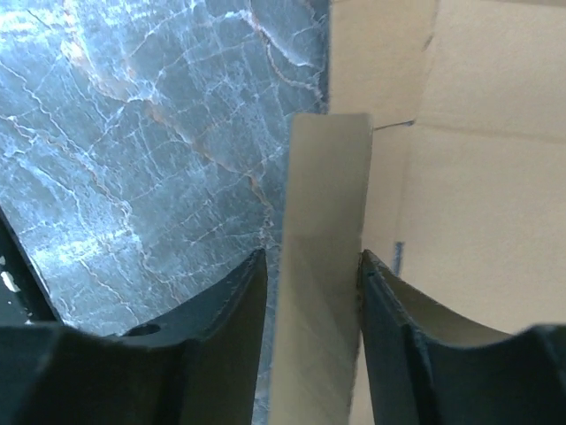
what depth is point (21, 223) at About 15.0cm
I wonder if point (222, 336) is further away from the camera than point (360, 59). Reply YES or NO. NO
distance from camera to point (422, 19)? About 16.2cm
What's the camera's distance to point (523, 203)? About 18.5cm
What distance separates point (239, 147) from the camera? About 16.7cm
